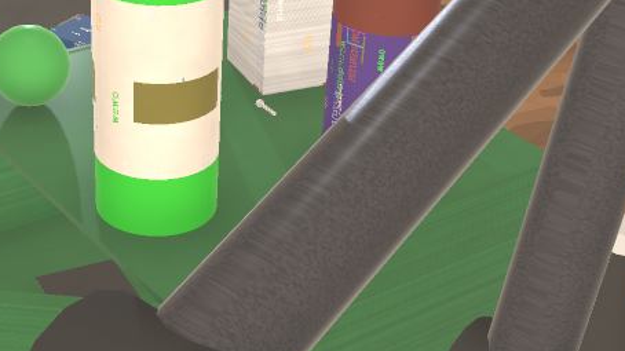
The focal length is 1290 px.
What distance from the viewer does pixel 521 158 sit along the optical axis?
2.927 ft

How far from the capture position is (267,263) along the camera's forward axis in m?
0.495

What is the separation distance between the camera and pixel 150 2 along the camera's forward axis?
0.701 meters

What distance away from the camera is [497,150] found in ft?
2.953

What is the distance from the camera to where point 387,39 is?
0.787 m

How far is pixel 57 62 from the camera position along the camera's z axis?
2.902 ft

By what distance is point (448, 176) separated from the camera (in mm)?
549

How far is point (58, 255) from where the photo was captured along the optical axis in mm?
1002
